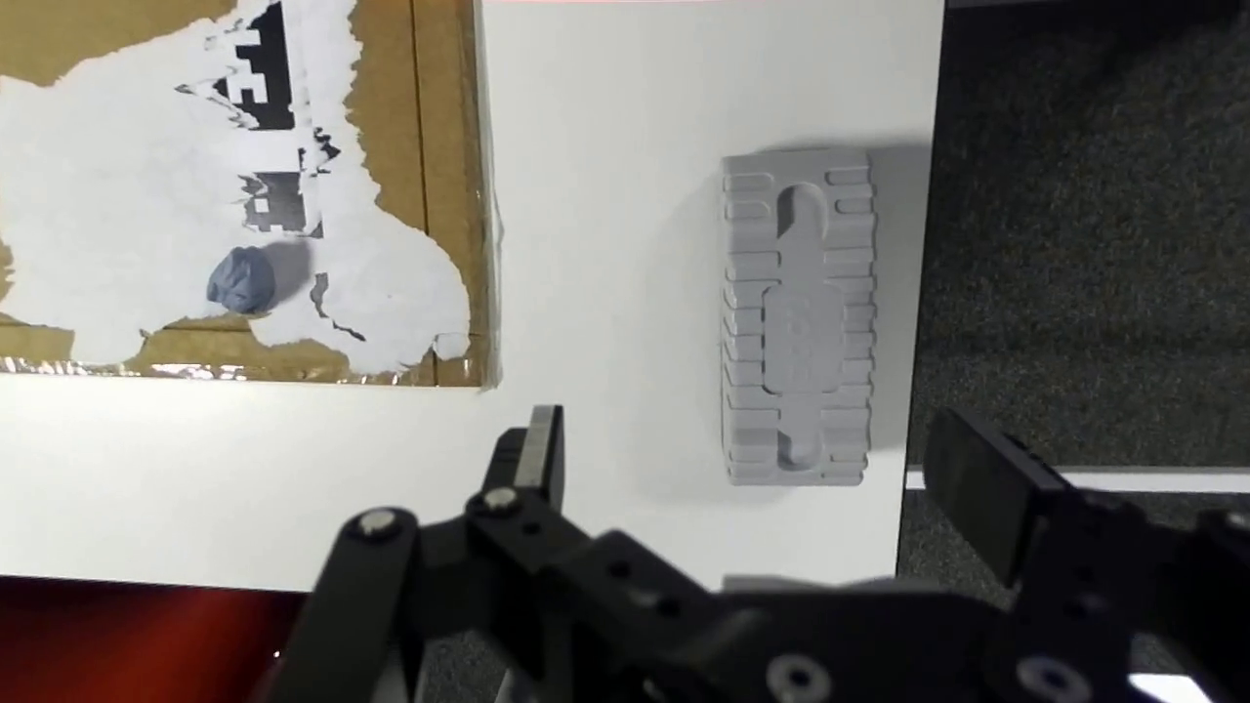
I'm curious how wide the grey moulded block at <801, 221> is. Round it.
My estimate is 0.06 meters.
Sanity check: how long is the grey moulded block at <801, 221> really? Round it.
Somewhere around 0.13 meters.
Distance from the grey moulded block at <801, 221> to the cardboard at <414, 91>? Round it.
About 0.18 meters.
